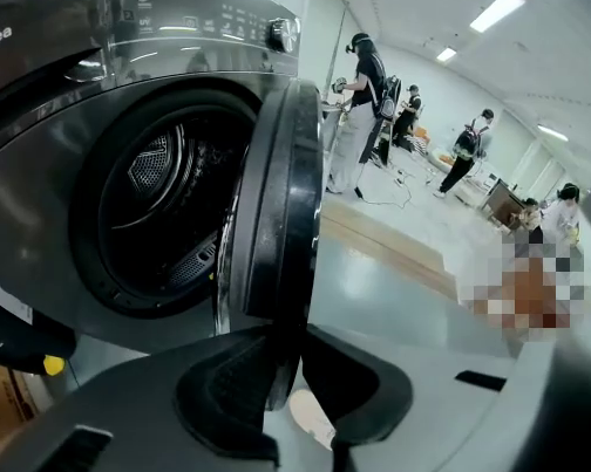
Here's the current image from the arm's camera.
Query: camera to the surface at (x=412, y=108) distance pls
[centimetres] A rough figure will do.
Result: 343 cm.
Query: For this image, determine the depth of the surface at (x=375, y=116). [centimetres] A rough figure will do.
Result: 136 cm.
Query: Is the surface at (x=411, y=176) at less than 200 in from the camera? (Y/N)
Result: Y.
